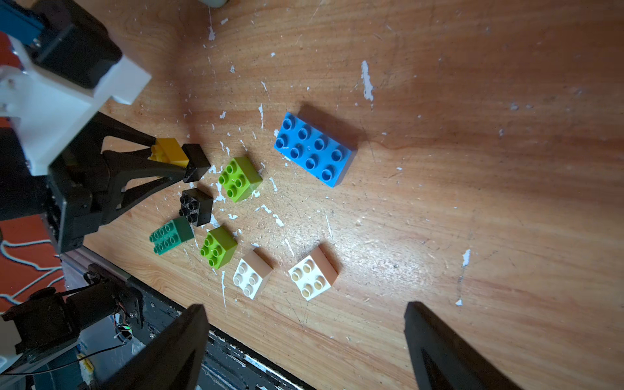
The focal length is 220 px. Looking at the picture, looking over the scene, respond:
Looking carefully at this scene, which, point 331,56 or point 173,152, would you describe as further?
point 173,152

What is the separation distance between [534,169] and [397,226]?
0.086 m

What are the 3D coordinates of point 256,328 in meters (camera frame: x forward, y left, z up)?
(0.270, 0.061, -0.158)

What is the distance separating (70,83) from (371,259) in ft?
0.787

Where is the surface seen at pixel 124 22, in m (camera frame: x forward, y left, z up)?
(0.294, 0.244, 0.211)

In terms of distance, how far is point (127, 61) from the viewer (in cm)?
14.4

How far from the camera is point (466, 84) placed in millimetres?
140

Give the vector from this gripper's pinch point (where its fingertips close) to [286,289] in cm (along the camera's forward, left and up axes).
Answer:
(14.2, 2.1, -4.9)

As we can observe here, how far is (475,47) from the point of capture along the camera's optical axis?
5.32 inches

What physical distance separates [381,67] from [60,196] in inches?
9.46

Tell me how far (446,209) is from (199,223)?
25.3 centimetres

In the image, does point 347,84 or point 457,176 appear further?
point 347,84

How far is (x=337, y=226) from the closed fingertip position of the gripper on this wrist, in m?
0.109

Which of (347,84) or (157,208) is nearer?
(347,84)

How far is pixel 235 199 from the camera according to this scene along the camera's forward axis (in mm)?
225

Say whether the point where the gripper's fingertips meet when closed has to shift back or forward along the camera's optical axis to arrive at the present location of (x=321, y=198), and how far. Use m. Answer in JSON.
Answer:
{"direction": "forward", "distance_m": 0.106}

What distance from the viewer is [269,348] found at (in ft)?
0.869

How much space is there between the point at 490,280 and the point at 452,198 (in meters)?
0.059

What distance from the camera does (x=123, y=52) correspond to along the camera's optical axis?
0.143m

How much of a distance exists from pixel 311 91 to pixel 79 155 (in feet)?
0.616

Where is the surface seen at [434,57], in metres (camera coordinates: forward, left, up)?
(0.145, -0.086, 0.083)

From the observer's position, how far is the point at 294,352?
0.810 ft

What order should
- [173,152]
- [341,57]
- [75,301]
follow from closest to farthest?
[341,57] → [173,152] → [75,301]

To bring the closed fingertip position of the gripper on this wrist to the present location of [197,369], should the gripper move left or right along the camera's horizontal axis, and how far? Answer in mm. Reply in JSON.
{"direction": "left", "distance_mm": 44}

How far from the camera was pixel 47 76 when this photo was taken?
0.414ft

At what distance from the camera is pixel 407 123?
15.9 centimetres

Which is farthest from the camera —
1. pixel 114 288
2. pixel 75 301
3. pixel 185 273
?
pixel 114 288
